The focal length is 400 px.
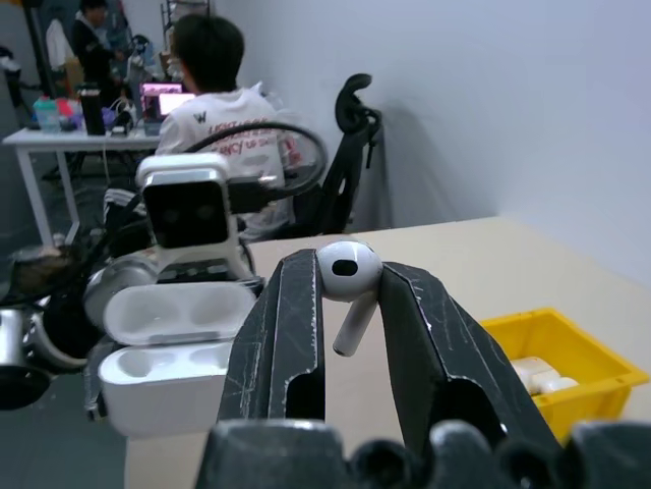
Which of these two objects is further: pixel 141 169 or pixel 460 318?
pixel 141 169

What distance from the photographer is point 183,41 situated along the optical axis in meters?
1.050

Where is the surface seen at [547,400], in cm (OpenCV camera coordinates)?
(18.4, 12.6, 32.0)

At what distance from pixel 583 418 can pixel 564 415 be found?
0.092ft

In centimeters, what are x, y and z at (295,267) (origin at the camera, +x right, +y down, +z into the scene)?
(-0.5, 0.5, 8.4)

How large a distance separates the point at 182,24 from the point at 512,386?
1.216 meters

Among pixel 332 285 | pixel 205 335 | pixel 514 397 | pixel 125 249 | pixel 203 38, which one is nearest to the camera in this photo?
pixel 514 397

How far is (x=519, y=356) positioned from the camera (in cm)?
44.5

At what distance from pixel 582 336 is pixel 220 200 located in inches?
15.20

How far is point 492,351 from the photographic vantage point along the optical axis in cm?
6.5

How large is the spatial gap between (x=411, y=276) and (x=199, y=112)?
1.128m

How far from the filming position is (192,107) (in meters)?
1.095

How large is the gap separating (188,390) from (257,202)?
119 mm

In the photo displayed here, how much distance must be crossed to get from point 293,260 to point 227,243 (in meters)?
0.141

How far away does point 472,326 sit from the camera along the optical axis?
0.226ft

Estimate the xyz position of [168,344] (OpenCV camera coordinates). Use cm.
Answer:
(-5.8, 3.9, 15.4)

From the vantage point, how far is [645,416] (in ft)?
1.276

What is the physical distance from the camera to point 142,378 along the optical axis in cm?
13.0

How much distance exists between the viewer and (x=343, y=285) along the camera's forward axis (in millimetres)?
96

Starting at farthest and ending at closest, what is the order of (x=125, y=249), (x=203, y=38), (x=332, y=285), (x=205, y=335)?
(x=203, y=38)
(x=125, y=249)
(x=205, y=335)
(x=332, y=285)

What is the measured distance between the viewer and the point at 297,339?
6.4 cm

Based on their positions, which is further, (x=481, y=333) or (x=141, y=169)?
(x=141, y=169)
